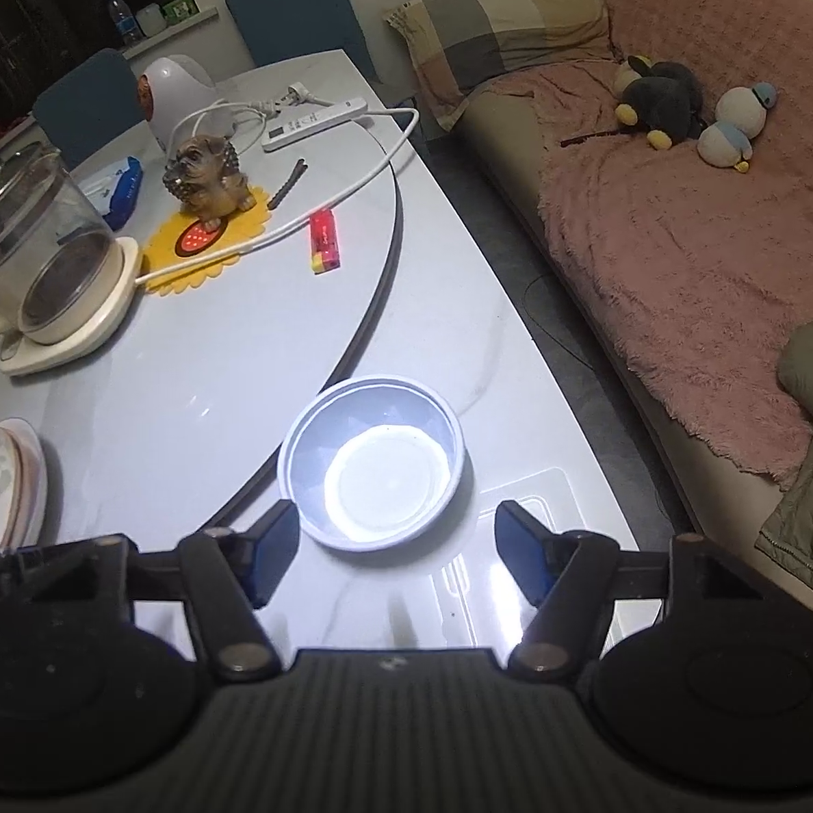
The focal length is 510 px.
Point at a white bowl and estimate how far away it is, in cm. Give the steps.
Location: (370, 464)
Opposite edges: (310, 535), (431, 390)
Apparent span = sqrt((431 - 310)^2 + (535 - 390)^2) = 189 px
Physical span: about 11.9 cm
Depth = focal length * physical span / apparent span = 510 * 11.9 / 189 = 32.1 cm
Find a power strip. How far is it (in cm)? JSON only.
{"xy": [309, 124], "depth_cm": 59.2}
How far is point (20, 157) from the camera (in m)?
0.355
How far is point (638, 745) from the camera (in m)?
0.038
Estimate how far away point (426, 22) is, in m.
1.265
